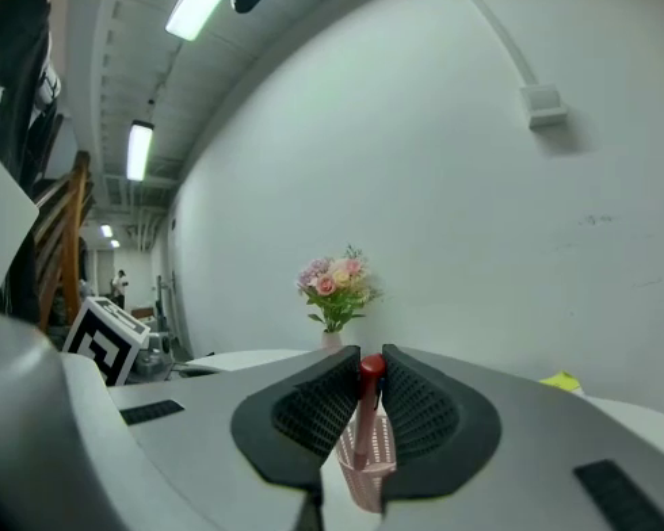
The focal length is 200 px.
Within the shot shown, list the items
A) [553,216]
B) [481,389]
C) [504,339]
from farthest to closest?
[504,339], [553,216], [481,389]

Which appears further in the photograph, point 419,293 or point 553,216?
point 419,293

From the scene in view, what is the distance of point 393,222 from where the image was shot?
1.705ft

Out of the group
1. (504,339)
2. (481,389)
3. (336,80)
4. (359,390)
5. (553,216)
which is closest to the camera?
(481,389)

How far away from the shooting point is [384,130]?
51.5cm

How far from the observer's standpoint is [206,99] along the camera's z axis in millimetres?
1535

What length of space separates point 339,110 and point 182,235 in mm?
2330

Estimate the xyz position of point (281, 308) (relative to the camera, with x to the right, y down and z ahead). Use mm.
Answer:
(-215, 180, 872)

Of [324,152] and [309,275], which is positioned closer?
[309,275]

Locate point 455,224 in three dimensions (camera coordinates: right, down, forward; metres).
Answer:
(0.287, -0.093, 0.414)

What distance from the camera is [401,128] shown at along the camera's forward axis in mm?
478

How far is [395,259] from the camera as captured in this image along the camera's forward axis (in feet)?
1.724

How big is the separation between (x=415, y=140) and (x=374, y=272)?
0.387 meters

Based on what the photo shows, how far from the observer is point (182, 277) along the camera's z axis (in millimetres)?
2172

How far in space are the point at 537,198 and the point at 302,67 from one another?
1.139 meters

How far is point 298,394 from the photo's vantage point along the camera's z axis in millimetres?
70

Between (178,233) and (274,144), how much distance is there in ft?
7.217

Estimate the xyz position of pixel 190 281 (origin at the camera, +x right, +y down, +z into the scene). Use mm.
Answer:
(-1400, 175, 1898)

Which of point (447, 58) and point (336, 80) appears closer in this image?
point (447, 58)

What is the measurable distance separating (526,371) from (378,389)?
0.497m

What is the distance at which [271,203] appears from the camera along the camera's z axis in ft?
2.906

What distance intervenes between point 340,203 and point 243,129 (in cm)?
102.2

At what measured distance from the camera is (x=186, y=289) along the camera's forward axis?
204.8 cm
